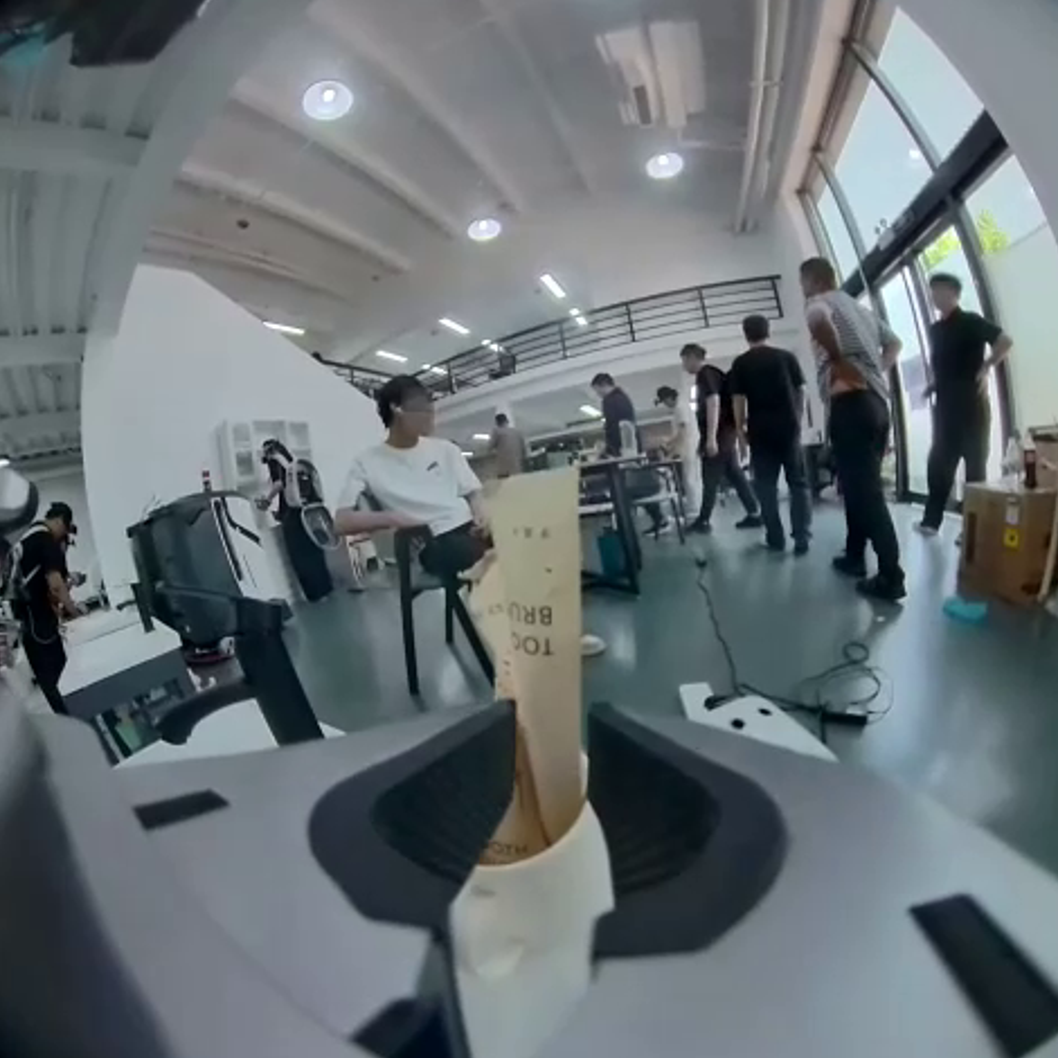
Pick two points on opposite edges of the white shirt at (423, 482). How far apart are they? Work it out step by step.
True size ~ 47.2 cm
Endpoints: (354, 463), (467, 495)
Apparent size = sqrt((467 - 354)**2 + (495 - 463)**2) = 117 px
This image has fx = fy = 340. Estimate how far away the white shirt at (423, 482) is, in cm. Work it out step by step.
Distance from the camera = focal length * true size / apparent size = 340 * 47.2 / 117 = 137.2 cm
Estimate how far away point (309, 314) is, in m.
6.142
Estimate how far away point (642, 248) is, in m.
5.015
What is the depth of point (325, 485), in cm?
359.3
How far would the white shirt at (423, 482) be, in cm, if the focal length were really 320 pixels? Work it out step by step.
Distance from the camera = focal length * true size / apparent size = 320 * 47.2 / 117 = 129.1 cm
